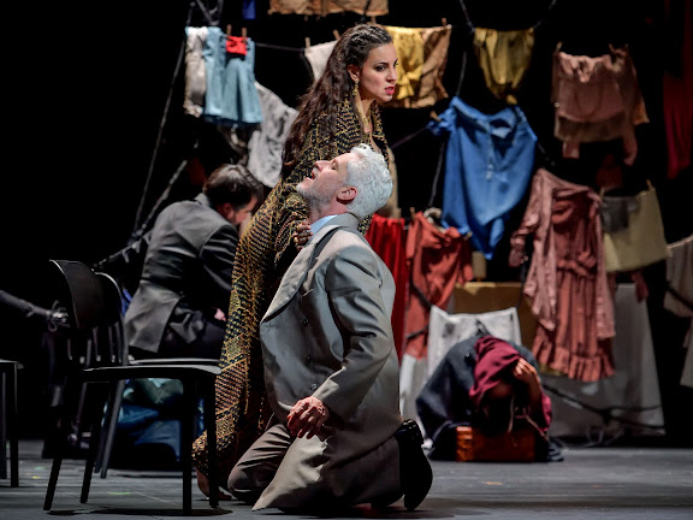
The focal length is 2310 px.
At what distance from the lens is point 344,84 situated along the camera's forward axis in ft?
22.2

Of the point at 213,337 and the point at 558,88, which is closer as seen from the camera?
the point at 213,337

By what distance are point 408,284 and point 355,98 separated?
7176mm

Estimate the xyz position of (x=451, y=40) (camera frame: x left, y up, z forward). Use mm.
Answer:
(-663, 1383, 14570)

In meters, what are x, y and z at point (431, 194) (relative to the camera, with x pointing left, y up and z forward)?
(-0.53, 0.41, 14.48)

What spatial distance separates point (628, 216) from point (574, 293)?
0.60 m

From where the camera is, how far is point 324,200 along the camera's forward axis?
618 cm

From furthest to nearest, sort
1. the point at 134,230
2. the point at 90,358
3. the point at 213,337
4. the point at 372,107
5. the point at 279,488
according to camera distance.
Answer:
the point at 134,230 > the point at 90,358 > the point at 213,337 > the point at 372,107 > the point at 279,488

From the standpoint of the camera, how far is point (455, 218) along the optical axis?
13945 millimetres

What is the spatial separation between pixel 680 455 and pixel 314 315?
6.56m

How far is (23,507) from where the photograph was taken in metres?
6.37

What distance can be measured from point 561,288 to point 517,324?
72 centimetres

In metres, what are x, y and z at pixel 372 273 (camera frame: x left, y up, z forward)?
(-0.07, -0.04, 5.92)

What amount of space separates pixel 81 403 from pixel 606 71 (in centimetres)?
422

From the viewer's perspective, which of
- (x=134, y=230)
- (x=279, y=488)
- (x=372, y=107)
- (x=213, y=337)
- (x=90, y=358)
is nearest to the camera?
(x=279, y=488)

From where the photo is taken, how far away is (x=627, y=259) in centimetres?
1402

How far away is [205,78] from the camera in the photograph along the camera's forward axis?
12992 millimetres

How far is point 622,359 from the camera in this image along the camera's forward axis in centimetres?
1446

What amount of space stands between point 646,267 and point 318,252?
9.07 metres

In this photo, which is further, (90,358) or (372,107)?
(90,358)

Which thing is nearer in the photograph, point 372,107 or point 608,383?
point 372,107

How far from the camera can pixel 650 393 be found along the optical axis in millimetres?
14234

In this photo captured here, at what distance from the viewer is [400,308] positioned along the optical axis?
13.7 m
